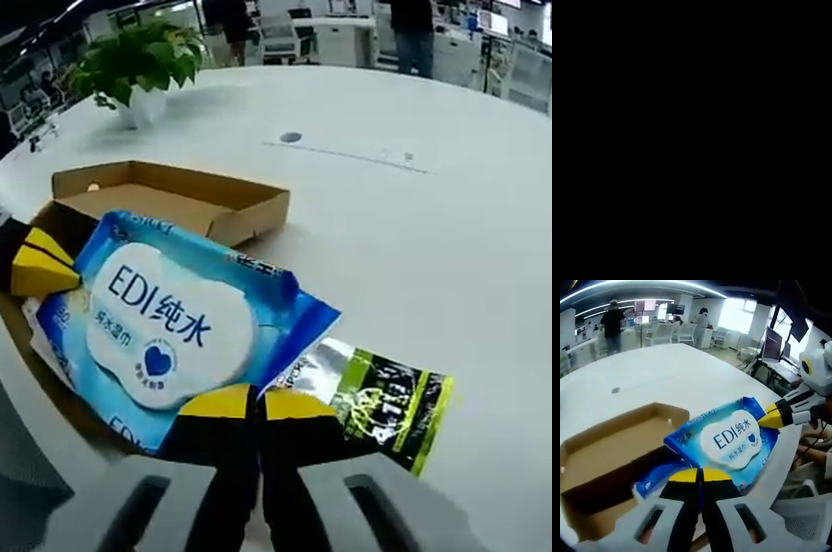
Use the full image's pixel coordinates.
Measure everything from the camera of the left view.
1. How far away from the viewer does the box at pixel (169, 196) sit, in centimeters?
39.2 centimeters
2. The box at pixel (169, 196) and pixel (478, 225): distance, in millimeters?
422 millimeters
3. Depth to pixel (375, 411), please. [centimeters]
21.1 centimeters
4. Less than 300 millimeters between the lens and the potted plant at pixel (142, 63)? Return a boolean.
False
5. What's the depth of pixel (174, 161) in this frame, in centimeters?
50.7 centimeters
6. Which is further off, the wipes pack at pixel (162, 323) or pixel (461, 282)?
Pixel (461, 282)
